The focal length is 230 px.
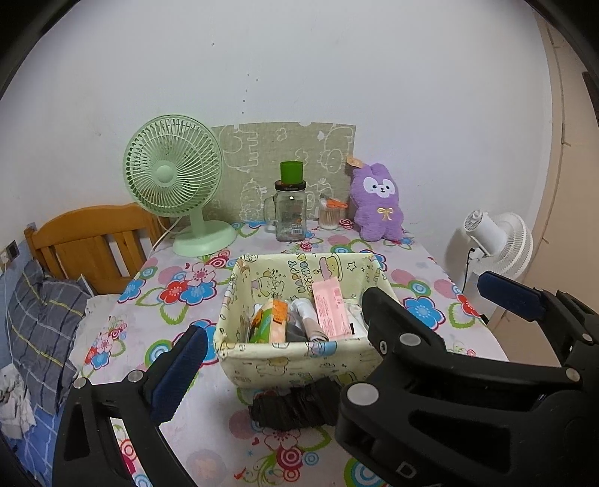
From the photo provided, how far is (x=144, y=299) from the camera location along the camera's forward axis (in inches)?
14.68

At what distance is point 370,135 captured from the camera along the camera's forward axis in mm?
561

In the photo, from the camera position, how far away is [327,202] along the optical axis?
58.0cm

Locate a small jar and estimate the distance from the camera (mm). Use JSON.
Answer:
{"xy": [331, 215], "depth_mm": 601}

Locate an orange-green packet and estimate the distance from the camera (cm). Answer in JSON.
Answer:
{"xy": [268, 322], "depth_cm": 24.4}

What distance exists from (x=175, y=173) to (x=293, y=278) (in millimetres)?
292

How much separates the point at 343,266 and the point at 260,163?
41.6 cm

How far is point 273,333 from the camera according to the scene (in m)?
0.234

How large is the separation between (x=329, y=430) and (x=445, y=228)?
2.657 ft

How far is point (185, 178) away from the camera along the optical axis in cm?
37.1

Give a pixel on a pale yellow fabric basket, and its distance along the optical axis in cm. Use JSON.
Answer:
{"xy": [300, 362], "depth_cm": 20.6}

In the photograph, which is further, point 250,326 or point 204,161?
point 204,161

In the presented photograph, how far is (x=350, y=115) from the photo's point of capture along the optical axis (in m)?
0.528

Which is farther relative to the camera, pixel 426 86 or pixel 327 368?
pixel 426 86

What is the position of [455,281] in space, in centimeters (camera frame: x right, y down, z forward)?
(71.6, 9.1, 90.2)

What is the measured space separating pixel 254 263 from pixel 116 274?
2.521 feet

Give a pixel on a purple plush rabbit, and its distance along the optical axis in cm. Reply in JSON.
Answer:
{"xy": [378, 208], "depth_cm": 54.5}

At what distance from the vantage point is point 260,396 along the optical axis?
0.715 ft

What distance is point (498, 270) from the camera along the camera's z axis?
0.551 meters

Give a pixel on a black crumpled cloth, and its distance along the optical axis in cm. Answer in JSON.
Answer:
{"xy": [296, 407], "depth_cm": 20.6}

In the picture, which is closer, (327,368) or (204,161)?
(327,368)

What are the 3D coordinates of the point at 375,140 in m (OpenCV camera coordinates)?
(0.211, -0.348, 0.570)

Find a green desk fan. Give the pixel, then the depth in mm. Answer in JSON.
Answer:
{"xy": [176, 184], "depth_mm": 372}
